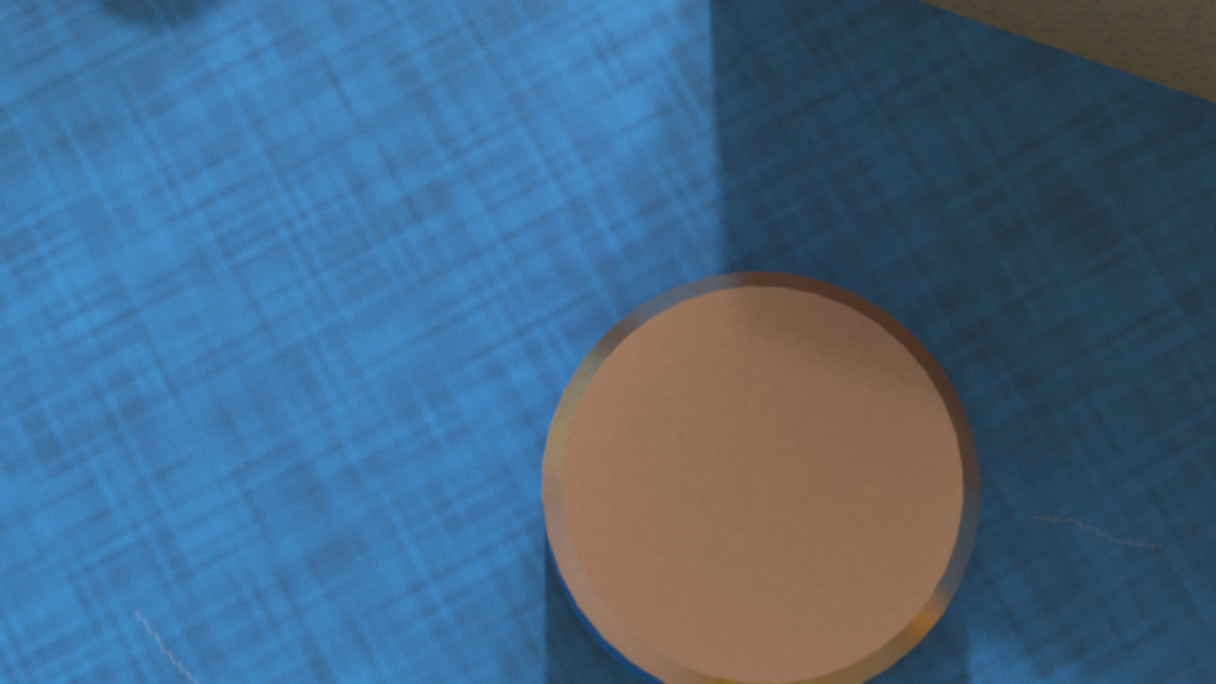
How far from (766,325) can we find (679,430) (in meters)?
0.027

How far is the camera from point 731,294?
43.2cm

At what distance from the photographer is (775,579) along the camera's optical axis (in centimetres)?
42.1

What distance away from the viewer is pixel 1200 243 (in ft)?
1.547

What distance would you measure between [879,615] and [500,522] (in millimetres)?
84

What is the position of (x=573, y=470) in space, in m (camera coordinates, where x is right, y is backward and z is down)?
(-0.007, -0.425, 0.025)

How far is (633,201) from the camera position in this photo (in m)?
0.472

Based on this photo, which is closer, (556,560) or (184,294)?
(556,560)

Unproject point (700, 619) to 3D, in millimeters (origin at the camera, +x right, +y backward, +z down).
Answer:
(18, -419, 53)

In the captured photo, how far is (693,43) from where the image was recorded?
1.575 ft

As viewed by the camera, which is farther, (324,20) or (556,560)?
(324,20)

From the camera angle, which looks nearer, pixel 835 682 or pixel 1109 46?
pixel 835 682

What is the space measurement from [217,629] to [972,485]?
0.510 feet

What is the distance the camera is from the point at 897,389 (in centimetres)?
42.9

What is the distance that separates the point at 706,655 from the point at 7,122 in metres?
0.191

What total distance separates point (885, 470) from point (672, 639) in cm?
5.2

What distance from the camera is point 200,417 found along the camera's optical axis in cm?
46.2

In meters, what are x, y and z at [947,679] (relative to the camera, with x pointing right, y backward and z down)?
(0.069, -0.452, 0.069)

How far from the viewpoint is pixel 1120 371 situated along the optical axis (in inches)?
18.33

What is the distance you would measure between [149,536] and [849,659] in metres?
0.147

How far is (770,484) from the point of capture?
1.393 feet
